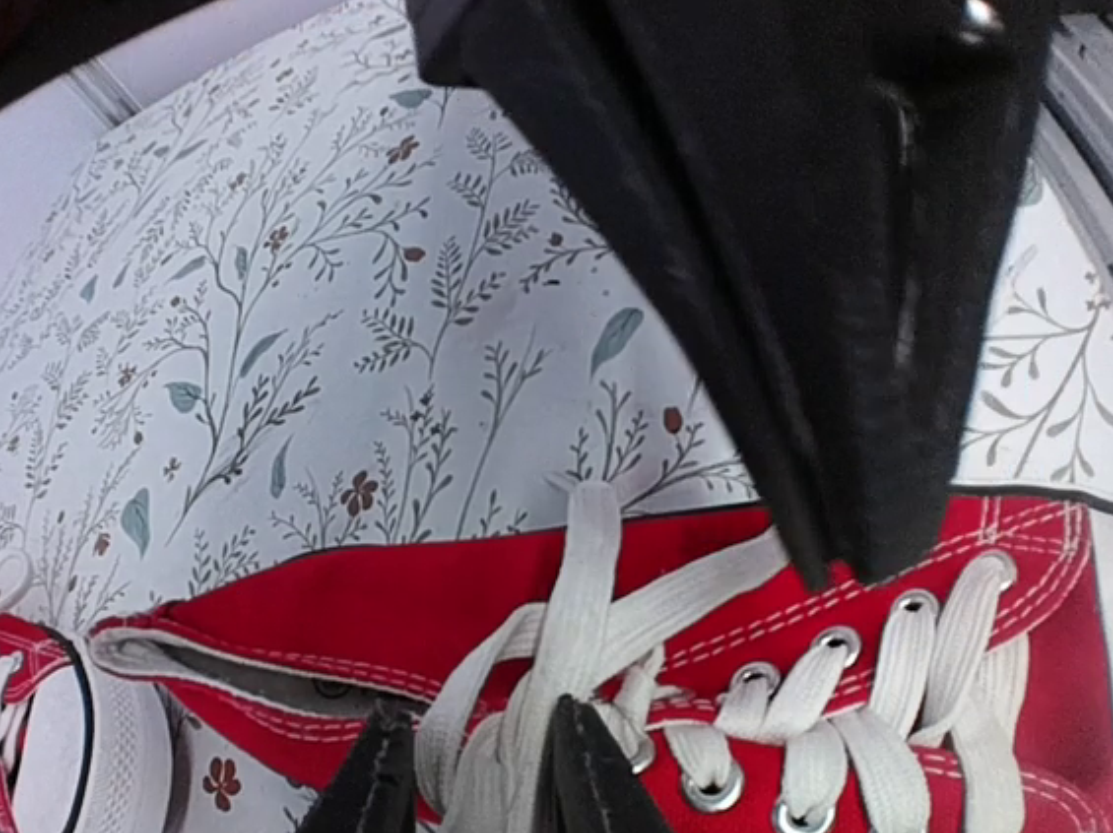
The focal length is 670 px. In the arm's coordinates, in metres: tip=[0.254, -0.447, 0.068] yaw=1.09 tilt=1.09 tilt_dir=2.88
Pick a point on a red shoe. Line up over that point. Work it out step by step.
Red shoe: pixel (915, 725)
Where the gripper would land: (484, 731)
Gap right in the image ≈ 0.067 m
Gap up in the image ≈ -0.007 m
Image right, in the arm's axes = (cos(yaw), sin(yaw)) = (cos(1.09), sin(1.09)) = (0.462, 0.887)
Image up, in the arm's axes = (-sin(yaw), cos(yaw)) = (-0.887, 0.462)
Move = gap right * image right + gap up * image up = 0.067 * (0.462, 0.887) + (-0.007) * (-0.887, 0.462) = (0.037, 0.056) m
New position = tip + move = (0.254, -0.447) + (0.037, 0.056) = (0.291, -0.391) m
Length of the move = sqrt(0.037^2 + 0.056^2) = 0.067 m
Lined up to begin with (within 0.02 m)? 0.067 >= 0.02, so no
